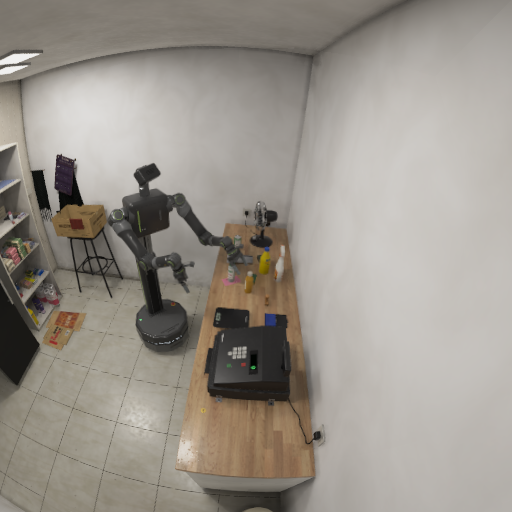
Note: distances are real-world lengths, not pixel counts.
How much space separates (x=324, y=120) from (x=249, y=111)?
0.89 meters

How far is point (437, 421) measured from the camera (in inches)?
14.01

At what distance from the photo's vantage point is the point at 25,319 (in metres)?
2.10

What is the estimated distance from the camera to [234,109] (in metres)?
2.04

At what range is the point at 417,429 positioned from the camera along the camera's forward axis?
40.5 cm

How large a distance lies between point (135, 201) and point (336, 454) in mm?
1715

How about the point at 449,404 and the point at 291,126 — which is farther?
the point at 291,126

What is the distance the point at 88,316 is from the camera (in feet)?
8.29

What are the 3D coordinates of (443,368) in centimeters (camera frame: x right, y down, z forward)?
(35.8, 21.5, 38.6)

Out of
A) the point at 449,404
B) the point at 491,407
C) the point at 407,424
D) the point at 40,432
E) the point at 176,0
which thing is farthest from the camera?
the point at 40,432

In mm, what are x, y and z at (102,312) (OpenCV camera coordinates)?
(-1738, 640, 2614)

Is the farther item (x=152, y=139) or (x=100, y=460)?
(x=152, y=139)

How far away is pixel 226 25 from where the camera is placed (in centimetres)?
108.5

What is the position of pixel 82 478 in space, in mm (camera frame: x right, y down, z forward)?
(-1314, 1685, 1188)

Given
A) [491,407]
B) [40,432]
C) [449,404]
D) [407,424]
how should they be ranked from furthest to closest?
[40,432]
[407,424]
[449,404]
[491,407]

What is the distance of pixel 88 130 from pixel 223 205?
163.0 cm

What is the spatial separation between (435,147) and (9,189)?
329.1 cm

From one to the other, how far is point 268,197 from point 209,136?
0.81 metres

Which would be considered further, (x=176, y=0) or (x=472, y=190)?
(x=176, y=0)

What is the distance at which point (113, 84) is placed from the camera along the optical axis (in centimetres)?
184.4

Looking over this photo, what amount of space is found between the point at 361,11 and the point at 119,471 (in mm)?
2977

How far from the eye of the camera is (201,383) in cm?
124.1

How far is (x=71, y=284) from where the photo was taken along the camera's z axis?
9.447ft
